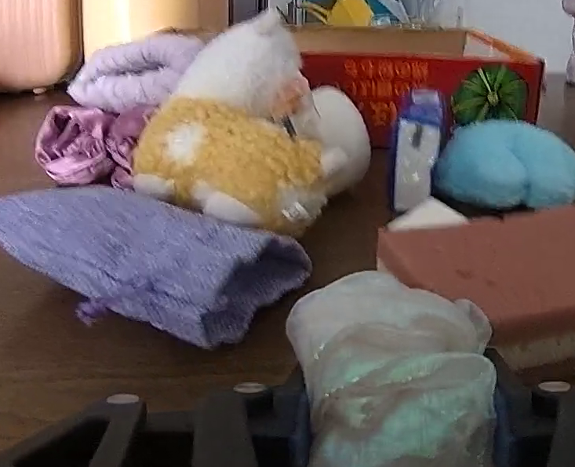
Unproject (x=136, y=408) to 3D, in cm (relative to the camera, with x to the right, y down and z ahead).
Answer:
(-2.6, 2.9, 9.5)

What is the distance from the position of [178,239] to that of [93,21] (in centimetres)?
49.5

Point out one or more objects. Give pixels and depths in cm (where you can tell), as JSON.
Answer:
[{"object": "yellow-and-white plush toy", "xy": [237, 141], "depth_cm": 25.9}, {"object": "blue-and-white carton", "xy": [415, 157], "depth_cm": 30.1}, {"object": "purple knitted pouch", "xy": [151, 259], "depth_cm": 20.7}, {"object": "layered brown sponge", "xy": [535, 279], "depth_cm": 18.4}, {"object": "purple satin scrunchie", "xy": [84, 149], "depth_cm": 35.3}, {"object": "pale iridescent mesh puff", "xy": [394, 384]}]

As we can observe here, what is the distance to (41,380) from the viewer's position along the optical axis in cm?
19.6

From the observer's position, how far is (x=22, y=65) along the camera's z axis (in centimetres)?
64.8

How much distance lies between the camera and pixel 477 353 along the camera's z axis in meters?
0.125

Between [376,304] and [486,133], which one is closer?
[376,304]

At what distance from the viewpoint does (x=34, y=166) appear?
41.9 centimetres

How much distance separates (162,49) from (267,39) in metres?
0.079

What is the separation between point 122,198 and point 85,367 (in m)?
0.074

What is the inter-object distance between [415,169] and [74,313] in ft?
0.605

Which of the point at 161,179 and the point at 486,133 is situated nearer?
the point at 161,179

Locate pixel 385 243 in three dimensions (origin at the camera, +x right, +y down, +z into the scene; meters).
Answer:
(0.036, 0.004, 0.215)

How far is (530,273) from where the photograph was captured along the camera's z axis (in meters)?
0.187

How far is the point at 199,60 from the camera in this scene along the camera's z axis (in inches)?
11.95

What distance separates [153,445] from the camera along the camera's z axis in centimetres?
9.4

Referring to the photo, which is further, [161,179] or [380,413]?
[161,179]

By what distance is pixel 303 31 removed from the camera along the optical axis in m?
0.598
